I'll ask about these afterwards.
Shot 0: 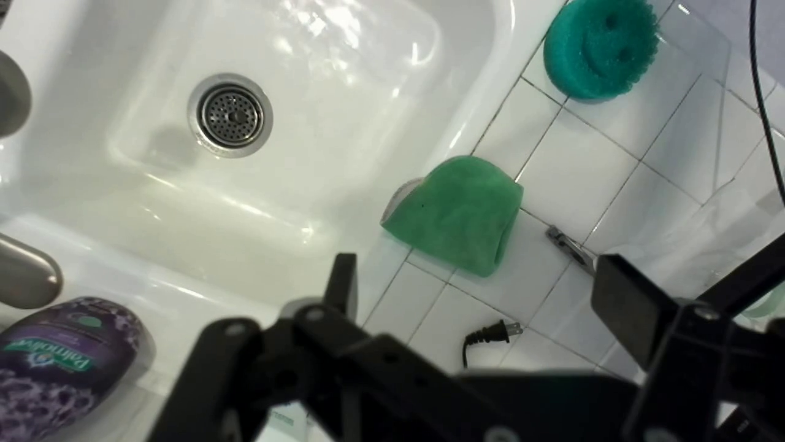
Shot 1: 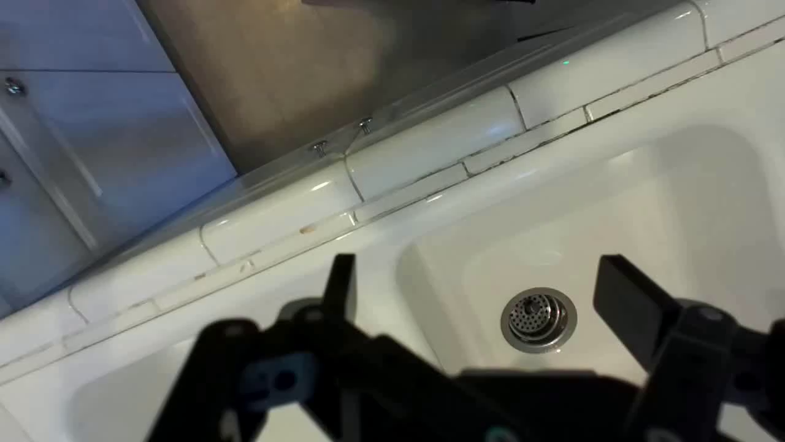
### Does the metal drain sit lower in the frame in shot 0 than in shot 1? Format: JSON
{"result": "no"}

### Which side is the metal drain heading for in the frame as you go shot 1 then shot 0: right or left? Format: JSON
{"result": "left"}

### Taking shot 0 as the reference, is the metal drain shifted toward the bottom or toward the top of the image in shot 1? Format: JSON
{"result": "toward the bottom"}

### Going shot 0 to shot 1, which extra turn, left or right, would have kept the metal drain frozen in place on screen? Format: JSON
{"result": "right"}

